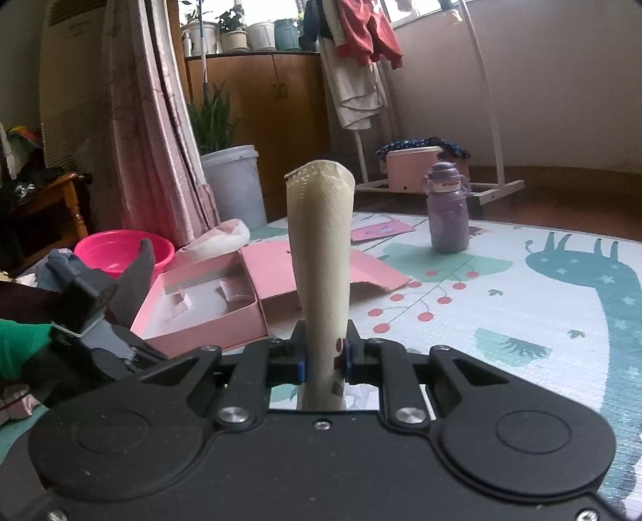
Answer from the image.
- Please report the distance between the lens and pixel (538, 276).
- 16.2 in.
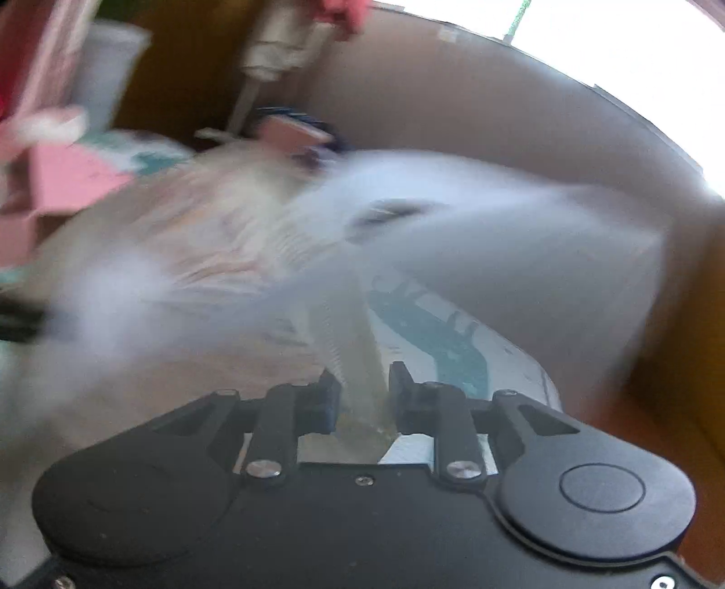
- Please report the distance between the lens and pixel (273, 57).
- 45.3 in.
